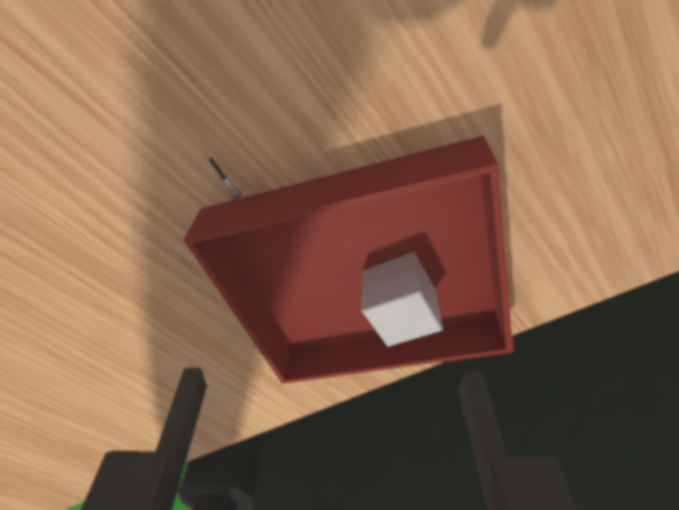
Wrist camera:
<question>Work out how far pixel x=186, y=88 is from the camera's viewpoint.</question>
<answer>0.197 m</answer>
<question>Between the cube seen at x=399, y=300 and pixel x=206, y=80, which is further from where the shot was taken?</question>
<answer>the cube seen at x=399, y=300</answer>
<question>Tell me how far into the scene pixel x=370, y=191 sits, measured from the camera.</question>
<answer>0.196 m</answer>
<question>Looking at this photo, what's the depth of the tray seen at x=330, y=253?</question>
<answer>0.254 m</answer>
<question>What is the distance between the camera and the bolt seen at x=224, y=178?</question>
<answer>0.223 m</answer>
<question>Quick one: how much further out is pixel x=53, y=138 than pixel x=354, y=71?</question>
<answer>0.029 m</answer>
